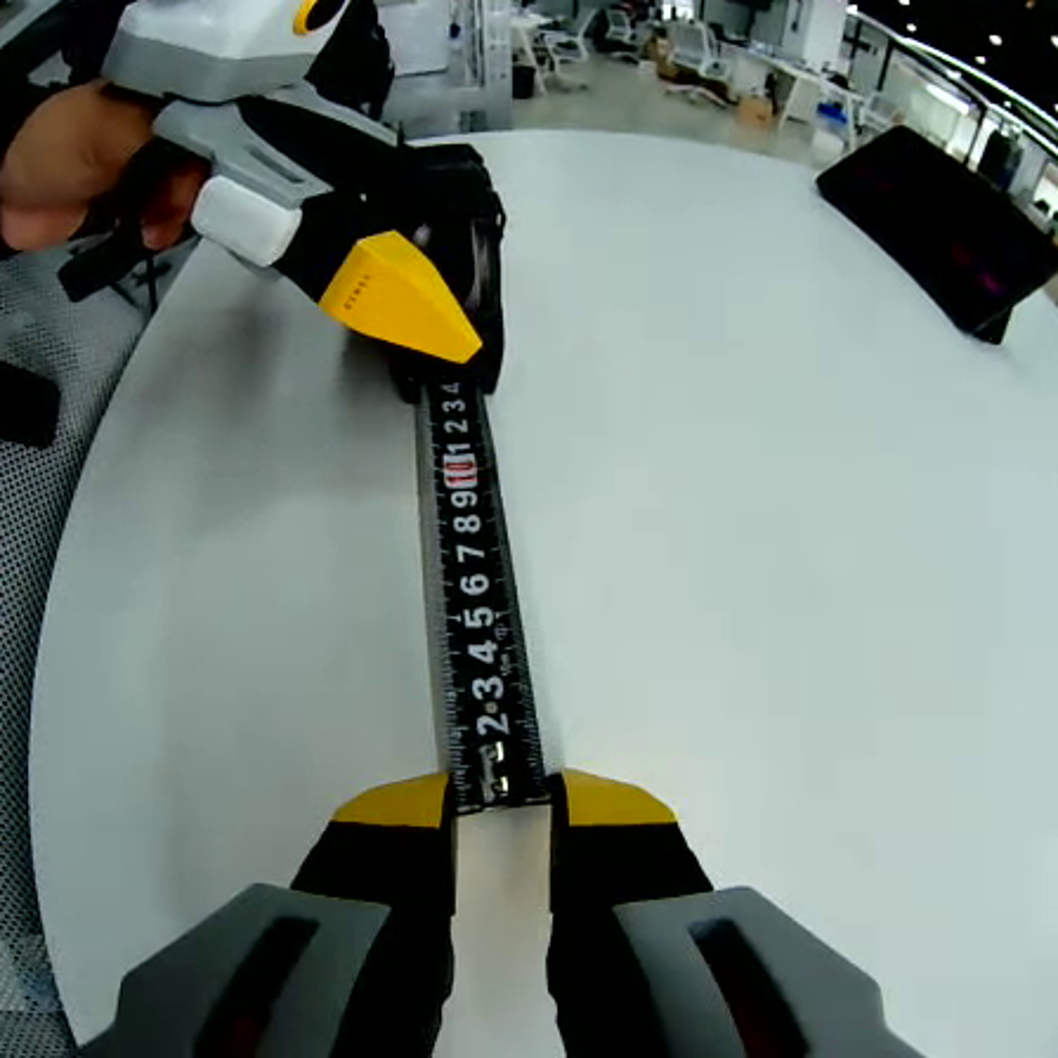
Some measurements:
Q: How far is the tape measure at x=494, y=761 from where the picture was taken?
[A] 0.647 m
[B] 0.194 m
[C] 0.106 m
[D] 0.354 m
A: [C] 0.106 m
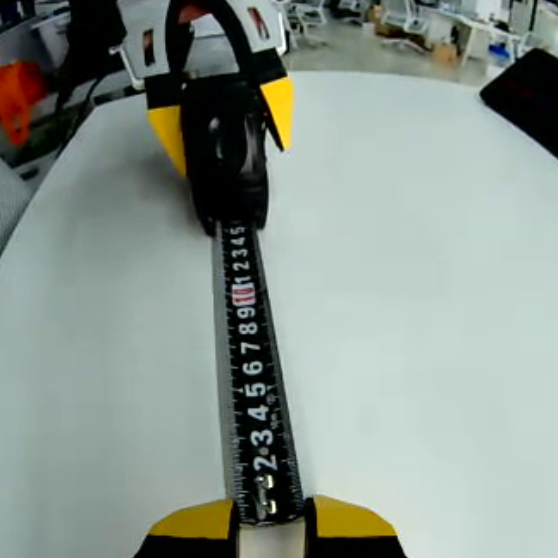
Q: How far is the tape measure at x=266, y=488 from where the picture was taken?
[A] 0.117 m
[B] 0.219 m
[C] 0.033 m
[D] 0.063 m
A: [A] 0.117 m
